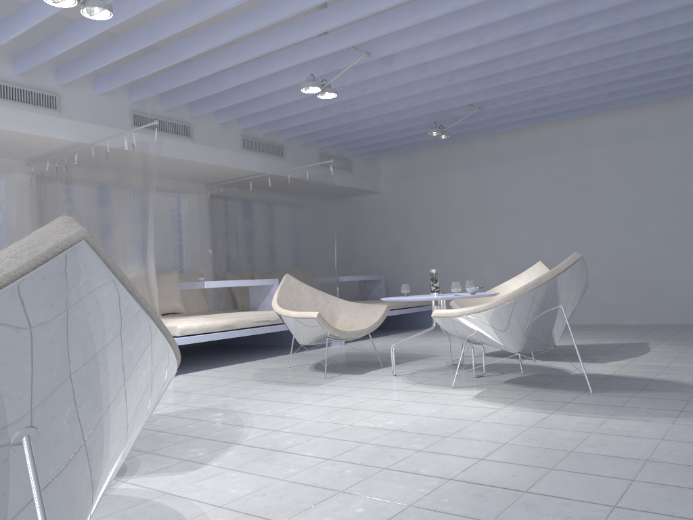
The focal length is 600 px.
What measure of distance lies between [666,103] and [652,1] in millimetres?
2922

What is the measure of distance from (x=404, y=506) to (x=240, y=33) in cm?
355

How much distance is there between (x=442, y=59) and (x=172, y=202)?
383 centimetres

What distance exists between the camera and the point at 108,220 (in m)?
5.05

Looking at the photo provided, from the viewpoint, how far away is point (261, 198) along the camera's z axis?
7026 mm

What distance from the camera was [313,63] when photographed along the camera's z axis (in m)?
5.22

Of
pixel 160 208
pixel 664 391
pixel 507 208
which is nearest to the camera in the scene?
pixel 664 391

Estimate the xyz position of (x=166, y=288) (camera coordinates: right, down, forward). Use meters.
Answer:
(-2.05, 0.32, 6.86)

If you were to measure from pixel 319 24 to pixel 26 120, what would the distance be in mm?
2518

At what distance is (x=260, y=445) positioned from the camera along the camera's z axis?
2.50 metres

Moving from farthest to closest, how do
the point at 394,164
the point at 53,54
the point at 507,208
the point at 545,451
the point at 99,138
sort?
the point at 394,164 > the point at 507,208 > the point at 99,138 > the point at 53,54 > the point at 545,451

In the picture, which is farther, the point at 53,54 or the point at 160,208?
the point at 160,208

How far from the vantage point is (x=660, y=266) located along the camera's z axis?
22.4ft

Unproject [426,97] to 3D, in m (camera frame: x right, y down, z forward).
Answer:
(0.81, -1.67, 6.15)

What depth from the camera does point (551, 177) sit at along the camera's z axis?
24.8ft

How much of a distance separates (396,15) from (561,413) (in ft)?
9.74

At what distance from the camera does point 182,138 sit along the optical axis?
6102mm

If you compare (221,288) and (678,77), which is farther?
(221,288)

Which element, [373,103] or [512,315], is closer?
[512,315]

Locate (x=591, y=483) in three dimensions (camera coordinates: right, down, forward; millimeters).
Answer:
(749, 685, 1838)

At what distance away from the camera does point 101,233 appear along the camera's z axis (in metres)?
5.11

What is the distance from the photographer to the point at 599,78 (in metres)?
5.81

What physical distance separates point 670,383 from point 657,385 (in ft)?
0.32
